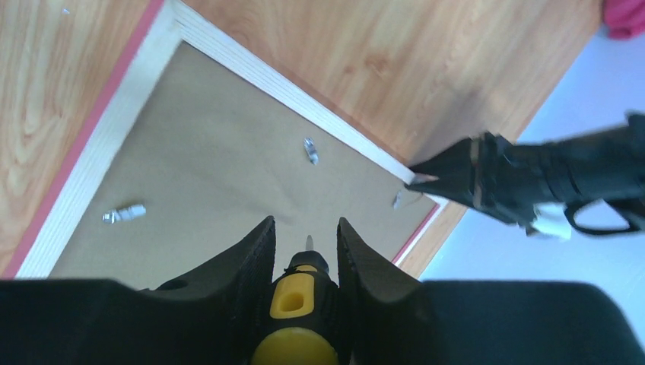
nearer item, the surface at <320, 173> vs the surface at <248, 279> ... the surface at <248, 279>
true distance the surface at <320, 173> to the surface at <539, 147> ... 20 centimeters
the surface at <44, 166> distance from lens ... 17 centimeters
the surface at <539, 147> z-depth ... 29 centimeters
